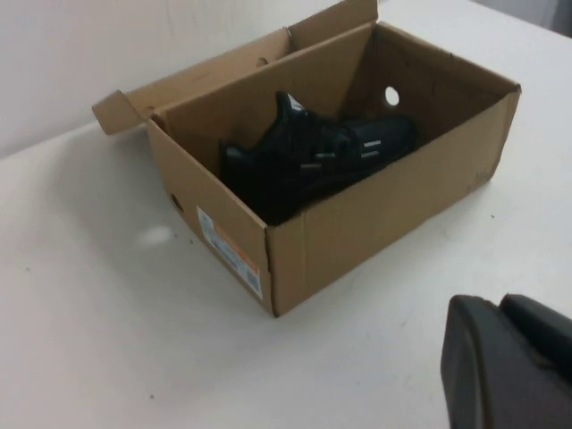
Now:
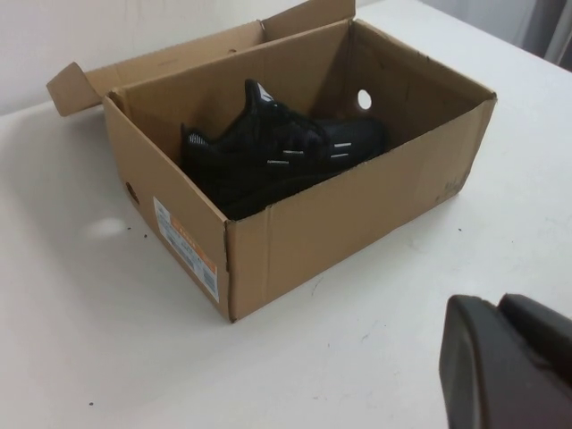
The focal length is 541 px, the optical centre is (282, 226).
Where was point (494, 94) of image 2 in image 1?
[518, 85]
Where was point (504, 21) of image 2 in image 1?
[532, 1]
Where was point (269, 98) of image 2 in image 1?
[299, 107]
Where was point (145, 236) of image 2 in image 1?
[191, 241]
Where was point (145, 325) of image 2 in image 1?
[197, 325]
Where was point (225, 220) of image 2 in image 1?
[265, 226]
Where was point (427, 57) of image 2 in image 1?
[451, 54]
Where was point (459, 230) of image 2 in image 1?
[492, 216]
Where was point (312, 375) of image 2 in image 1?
[354, 365]
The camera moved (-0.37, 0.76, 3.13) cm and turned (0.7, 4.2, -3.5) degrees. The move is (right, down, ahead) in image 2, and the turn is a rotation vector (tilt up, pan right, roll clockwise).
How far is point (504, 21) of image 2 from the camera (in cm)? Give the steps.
In image 1: (532, 1)
Lens distortion: small
With the camera's turn undone = (532, 1) rotated by (-0.7, -4.2, 3.5) degrees = (497, 29)
Shift in y = 29 − 21 = 8 px, too small to triangulate
Estimated depth ≈ 122.9 cm
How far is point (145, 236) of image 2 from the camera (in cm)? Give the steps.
In image 1: (191, 241)
Lens distortion: small
With the camera's turn undone = (191, 241) rotated by (-0.7, -4.2, 3.5) degrees = (149, 241)
Shift in y = 241 − 236 = 5 px, too small to triangulate
Estimated depth ≈ 54.5 cm
